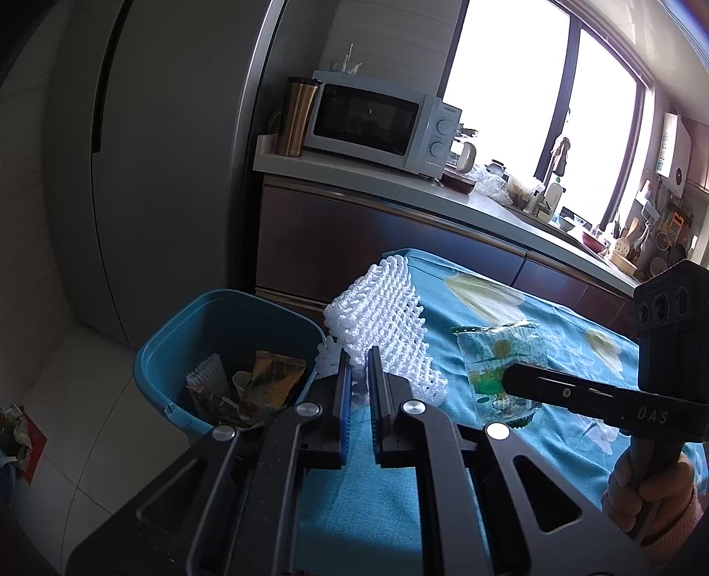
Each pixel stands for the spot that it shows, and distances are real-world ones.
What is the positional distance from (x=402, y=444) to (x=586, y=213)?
6.143 feet

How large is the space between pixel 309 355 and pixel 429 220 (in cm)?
43.3

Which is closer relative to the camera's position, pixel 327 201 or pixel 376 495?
pixel 376 495

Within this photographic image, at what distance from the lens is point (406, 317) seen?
0.166m

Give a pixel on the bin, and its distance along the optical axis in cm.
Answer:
(213,350), 35.9 cm

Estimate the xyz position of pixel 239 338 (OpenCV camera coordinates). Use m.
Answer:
(-0.173, 0.076, 0.367)

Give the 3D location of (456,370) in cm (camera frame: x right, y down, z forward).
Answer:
(9.9, 8.5, 25.4)

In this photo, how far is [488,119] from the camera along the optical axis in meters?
1.012

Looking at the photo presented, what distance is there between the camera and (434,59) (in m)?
0.801

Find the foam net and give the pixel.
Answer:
(381, 328)

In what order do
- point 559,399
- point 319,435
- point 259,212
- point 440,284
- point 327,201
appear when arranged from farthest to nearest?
point 259,212 → point 327,201 → point 440,284 → point 559,399 → point 319,435

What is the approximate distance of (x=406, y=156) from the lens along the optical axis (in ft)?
2.257

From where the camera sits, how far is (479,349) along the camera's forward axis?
147 millimetres

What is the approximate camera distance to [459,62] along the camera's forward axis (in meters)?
0.874

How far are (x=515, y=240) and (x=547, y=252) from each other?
0.422 feet

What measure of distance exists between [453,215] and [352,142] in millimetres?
350

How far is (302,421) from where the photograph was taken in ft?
0.238

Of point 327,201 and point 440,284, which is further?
point 327,201

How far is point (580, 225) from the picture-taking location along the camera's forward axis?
3.566 ft
